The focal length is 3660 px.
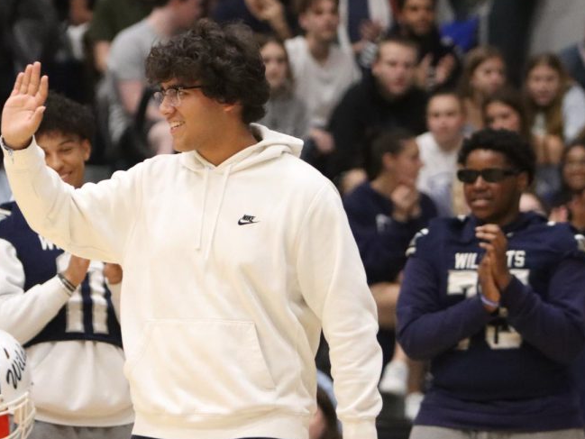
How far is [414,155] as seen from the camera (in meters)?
17.9

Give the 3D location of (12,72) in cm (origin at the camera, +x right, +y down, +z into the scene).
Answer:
(-163, -85, 2124)

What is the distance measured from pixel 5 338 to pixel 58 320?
3.22 ft

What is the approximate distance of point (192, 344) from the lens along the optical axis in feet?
27.6

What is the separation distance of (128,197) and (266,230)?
49cm

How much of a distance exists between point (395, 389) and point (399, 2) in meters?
6.16

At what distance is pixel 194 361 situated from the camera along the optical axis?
8.40 meters

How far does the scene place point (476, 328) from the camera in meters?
11.2

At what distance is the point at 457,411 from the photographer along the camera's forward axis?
1133 centimetres

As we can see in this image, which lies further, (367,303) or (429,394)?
(429,394)

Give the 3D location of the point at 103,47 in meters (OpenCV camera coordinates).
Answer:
(-1.11, -1.01, 21.42)

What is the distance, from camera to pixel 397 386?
16888mm

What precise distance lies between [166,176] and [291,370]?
0.64 m

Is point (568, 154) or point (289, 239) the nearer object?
point (289, 239)

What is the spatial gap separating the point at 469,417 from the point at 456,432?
0.08 meters

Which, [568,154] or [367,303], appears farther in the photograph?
[568,154]

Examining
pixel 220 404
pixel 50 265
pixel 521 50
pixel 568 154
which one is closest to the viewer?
pixel 220 404

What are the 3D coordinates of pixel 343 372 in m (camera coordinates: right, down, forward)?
(0.12, 0.36, 8.48)

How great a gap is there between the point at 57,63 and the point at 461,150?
385 inches

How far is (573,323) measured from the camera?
11.2m

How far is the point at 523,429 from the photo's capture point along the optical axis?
36.7ft

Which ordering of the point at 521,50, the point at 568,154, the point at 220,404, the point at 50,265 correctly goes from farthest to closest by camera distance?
1. the point at 521,50
2. the point at 568,154
3. the point at 50,265
4. the point at 220,404

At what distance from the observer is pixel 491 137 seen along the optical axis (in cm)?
1163
